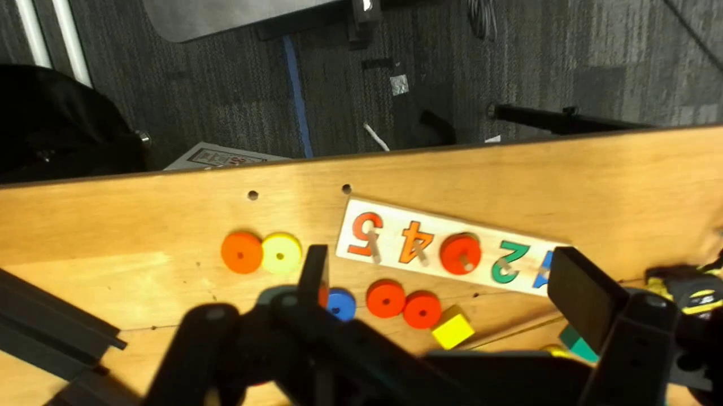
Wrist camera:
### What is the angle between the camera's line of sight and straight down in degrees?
18°

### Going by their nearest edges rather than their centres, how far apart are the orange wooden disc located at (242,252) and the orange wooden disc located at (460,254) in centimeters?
15.5 centimetres

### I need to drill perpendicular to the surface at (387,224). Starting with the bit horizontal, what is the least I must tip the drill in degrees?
89°

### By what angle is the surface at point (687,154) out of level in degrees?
0°

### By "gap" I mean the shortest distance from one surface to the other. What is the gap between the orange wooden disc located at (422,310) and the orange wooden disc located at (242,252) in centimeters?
13.8 centimetres

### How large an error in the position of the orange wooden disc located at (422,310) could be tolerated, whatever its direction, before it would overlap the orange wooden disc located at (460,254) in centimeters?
3.1 centimetres

